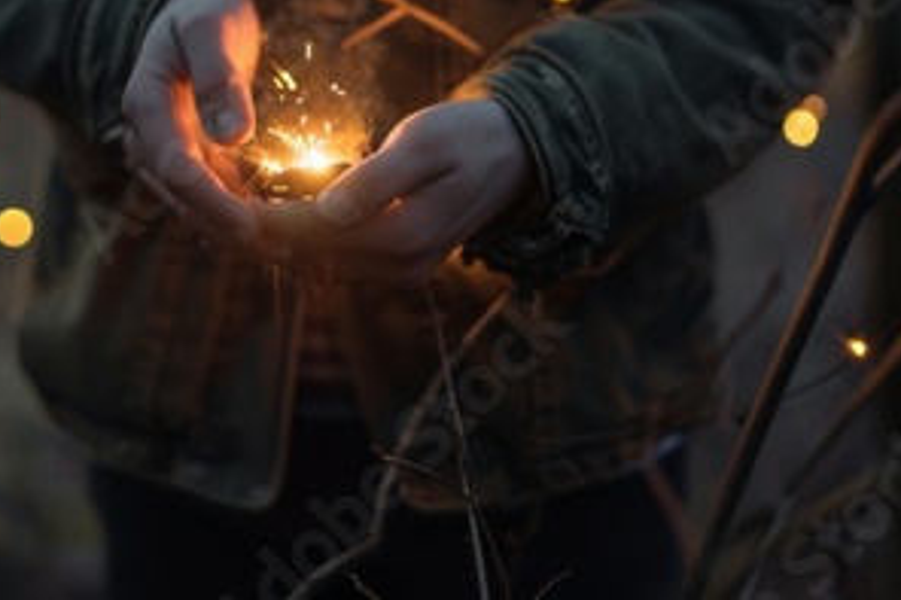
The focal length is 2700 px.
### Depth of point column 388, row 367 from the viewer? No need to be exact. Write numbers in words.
One hundred fifty-one centimetres

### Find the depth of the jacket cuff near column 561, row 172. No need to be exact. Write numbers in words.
One hundred thirty-seven centimetres

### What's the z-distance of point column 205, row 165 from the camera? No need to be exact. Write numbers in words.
One hundred thirty-five centimetres

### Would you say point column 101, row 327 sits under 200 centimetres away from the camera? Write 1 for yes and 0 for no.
1

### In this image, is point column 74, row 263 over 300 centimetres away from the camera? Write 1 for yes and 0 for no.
0

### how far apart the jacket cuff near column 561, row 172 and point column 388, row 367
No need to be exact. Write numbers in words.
Twenty centimetres

